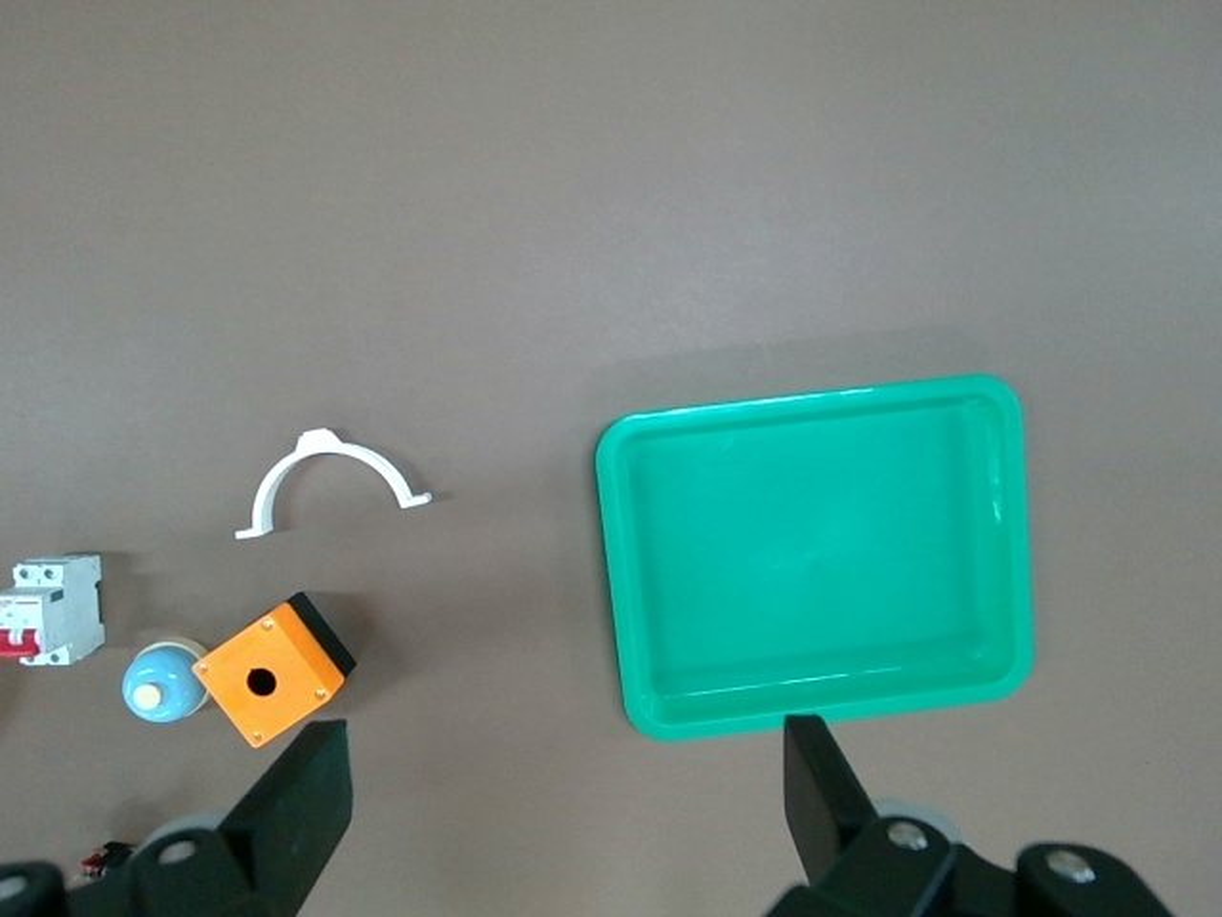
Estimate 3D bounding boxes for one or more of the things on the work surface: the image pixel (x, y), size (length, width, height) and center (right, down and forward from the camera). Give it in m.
- white plastic arch: [323, 442]; [0.150, 0.072, 0.018]; [-0.223, 0.014, 0.577] m

